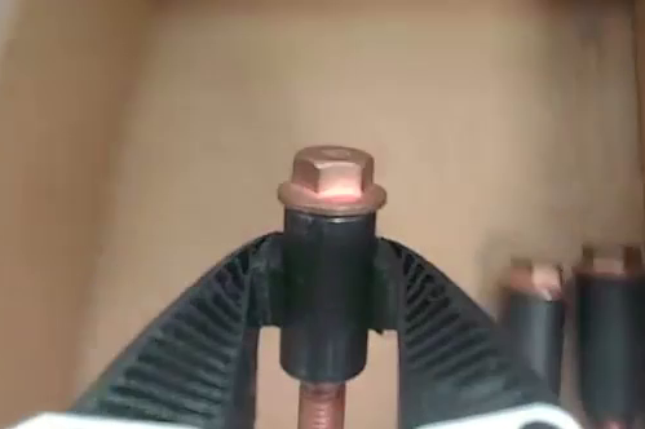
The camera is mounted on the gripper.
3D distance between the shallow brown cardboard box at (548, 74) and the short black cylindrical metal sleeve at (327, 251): 0.113 m
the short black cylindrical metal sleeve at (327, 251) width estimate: 0.017 m
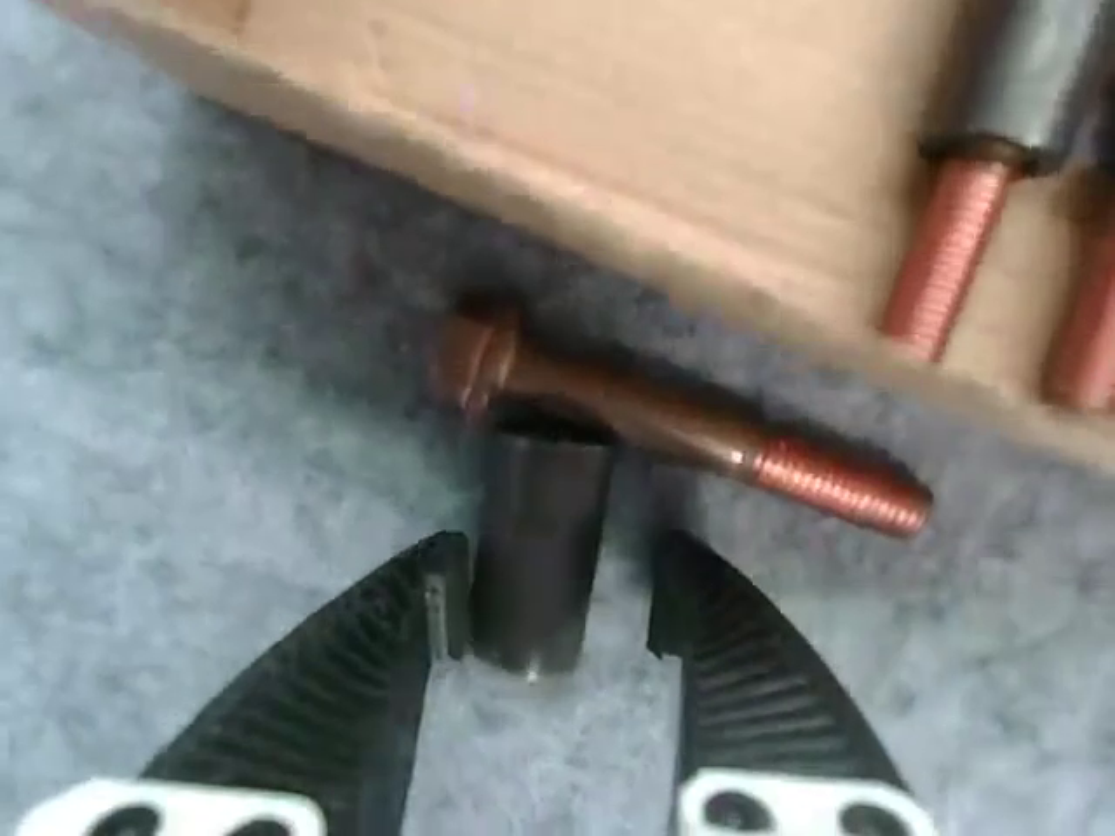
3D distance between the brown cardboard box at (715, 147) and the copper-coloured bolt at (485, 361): 0.047 m
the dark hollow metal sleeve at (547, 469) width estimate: 0.017 m
